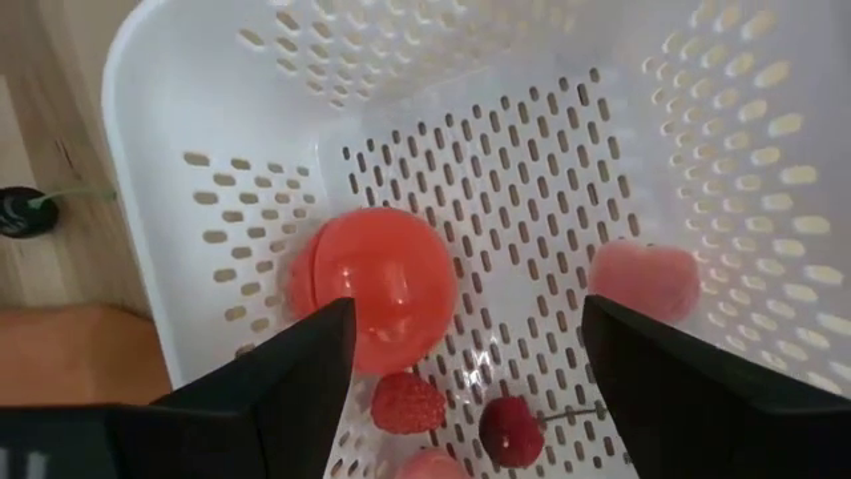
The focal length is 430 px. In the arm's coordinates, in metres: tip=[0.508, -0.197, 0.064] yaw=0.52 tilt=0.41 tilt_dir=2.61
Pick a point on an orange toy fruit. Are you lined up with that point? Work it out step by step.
Orange toy fruit: at (376, 260)
Where the gripper would land: (494, 287)
Gap right in the picture ≈ -0.030 m
Gap up in the picture ≈ 0.012 m
Picture right, in the arm's axes = (cos(yaw), sin(yaw)) = (cos(0.52), sin(0.52)) = (0.868, 0.497)
Picture up, in the arm's axes = (-sin(yaw), cos(yaw)) = (-0.497, 0.868)
Move = gap right · picture right + gap up · picture up = -0.030 · (0.868, 0.497) + 0.012 · (-0.497, 0.868) = (-0.032, -0.004) m
New position = tip + move = (0.508, -0.197) + (-0.032, -0.004) = (0.476, -0.201) m
Length of the move = √((-0.032)² + (-0.004)²) = 0.032 m
Lined up (within 0.02 m)? 0.032 ≥ 0.02, so no
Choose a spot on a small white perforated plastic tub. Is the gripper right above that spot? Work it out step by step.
Small white perforated plastic tub: at (563, 124)
Where the gripper would land: (494, 287)
Gap right in the picture ≈ 0.025 m
Gap up in the picture ≈ 0.060 m
Picture right, in the arm's axes = (cos(yaw), sin(yaw)) = (cos(0.52), sin(0.52)) = (0.868, 0.497)
Picture up, in the arm's axes = (-sin(yaw), cos(yaw)) = (-0.497, 0.868)
Move = gap right · picture right + gap up · picture up = 0.025 · (0.868, 0.497) + 0.060 · (-0.497, 0.868) = (-0.008, 0.065) m
New position = tip + move = (0.508, -0.197) + (-0.008, 0.065) = (0.500, -0.132) m
Length of the move = √((-0.008)² + 0.065²) = 0.065 m
Lined up (within 0.02 m)? 0.065 ≥ 0.02, so no
